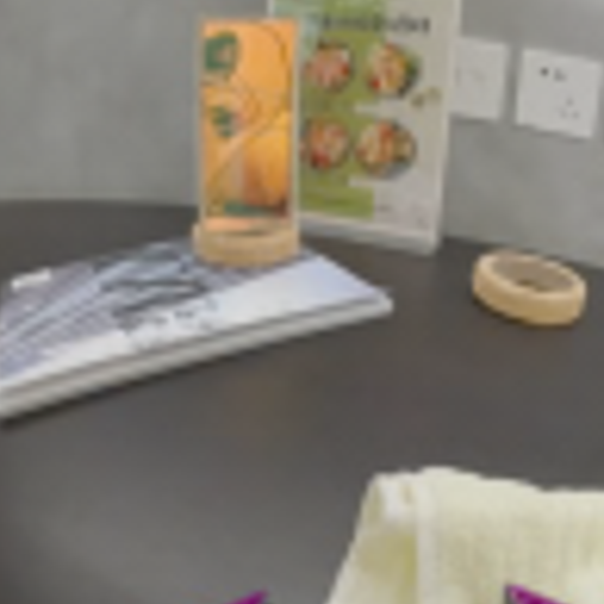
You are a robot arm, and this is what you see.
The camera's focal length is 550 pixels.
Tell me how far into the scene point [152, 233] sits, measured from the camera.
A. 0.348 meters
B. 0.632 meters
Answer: B. 0.632 meters
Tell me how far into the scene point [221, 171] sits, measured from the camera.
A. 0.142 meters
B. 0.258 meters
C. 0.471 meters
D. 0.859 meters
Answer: C. 0.471 meters
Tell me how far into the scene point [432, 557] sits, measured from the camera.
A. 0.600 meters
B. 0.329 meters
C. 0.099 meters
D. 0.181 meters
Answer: D. 0.181 meters
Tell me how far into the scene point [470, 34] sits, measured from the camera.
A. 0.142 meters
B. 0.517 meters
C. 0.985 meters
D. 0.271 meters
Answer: B. 0.517 meters
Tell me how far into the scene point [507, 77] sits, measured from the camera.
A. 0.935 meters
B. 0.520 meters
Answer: B. 0.520 meters
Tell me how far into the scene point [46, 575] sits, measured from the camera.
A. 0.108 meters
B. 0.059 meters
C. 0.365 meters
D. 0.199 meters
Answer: D. 0.199 meters
